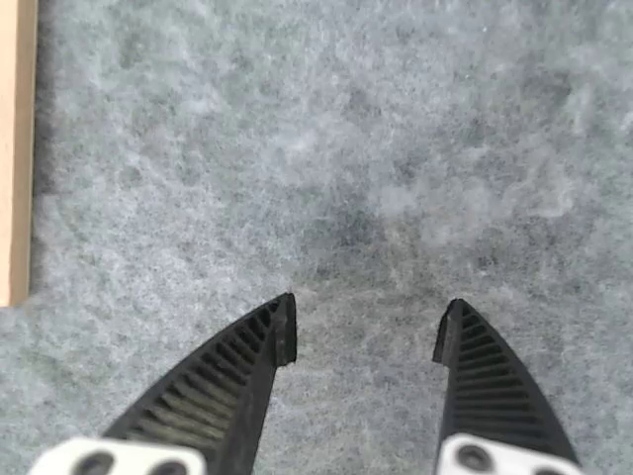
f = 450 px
how far is it the spot at pixel 613,183 to the spot at pixel 180,141
I need it in cm. Roughly is fine. Number only. Answer: 14
camera to the spot at pixel 143,95 distance pls
I need it in cm. Roughly is fine. Number only. Answer: 13
Find the distance between the spot at pixel 614,189 and the spot at pixel 245,180. I need it in cm. Roughly is fine. Number only. Answer: 12
